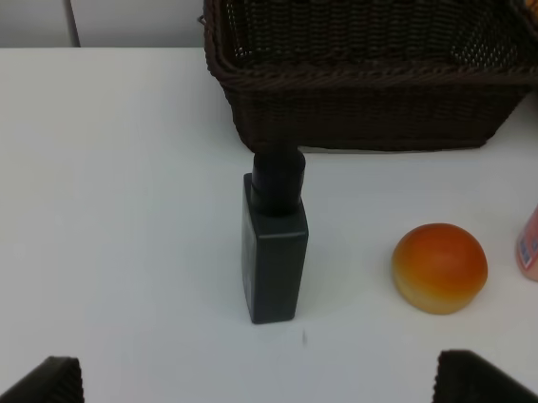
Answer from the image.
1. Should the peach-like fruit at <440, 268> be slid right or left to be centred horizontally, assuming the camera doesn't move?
left
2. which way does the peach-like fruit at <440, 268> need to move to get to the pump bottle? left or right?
left
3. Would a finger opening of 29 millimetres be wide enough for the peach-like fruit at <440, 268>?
nope
